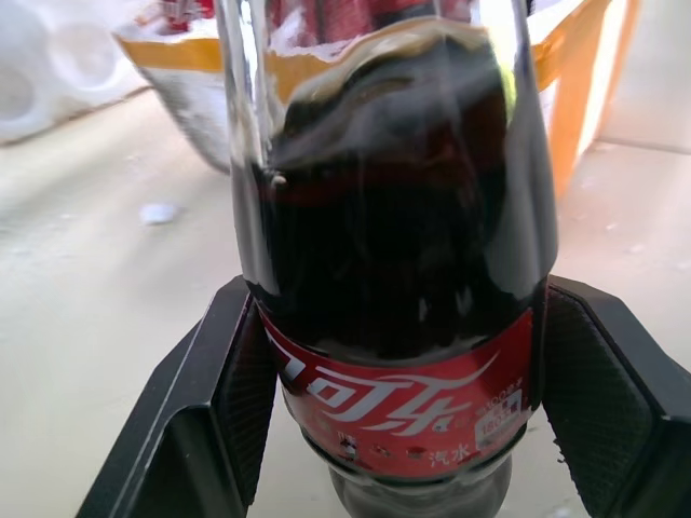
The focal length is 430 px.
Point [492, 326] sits 2.4 inches from the camera.
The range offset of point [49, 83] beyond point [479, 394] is 14.5 inches.
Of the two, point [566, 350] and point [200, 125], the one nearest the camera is point [566, 350].
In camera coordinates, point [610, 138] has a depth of 9.2 inches.
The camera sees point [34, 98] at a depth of 17.0 inches.
